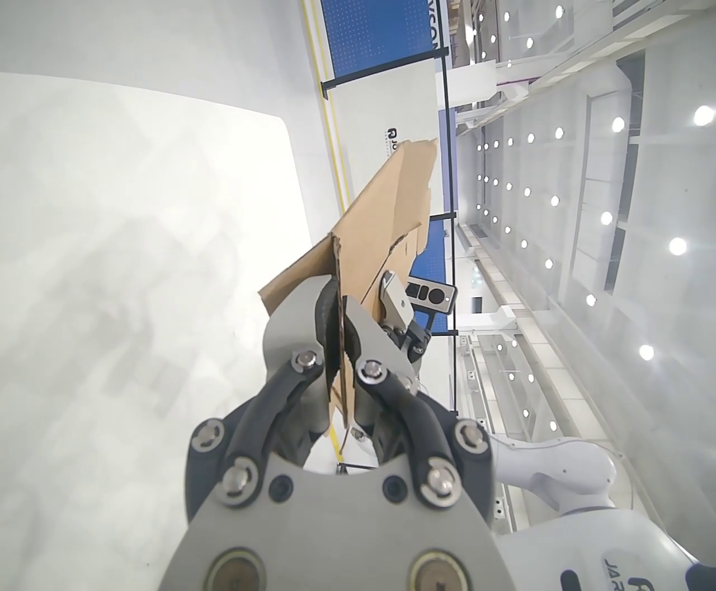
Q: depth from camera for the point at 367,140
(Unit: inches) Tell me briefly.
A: The estimated depth of the point at 367,140 from the camera is 106 in.
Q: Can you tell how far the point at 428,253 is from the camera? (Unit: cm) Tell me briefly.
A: The point at 428,253 appears at a camera distance of 297 cm.
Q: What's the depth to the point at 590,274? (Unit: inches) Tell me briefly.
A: The range from the camera to the point at 590,274 is 158 in.
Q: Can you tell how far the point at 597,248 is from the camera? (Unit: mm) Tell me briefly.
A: Seen from the camera, the point at 597,248 lies at a depth of 3839 mm.
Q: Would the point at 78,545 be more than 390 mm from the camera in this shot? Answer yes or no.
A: No.
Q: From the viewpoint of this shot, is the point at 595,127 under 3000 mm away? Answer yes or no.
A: No.
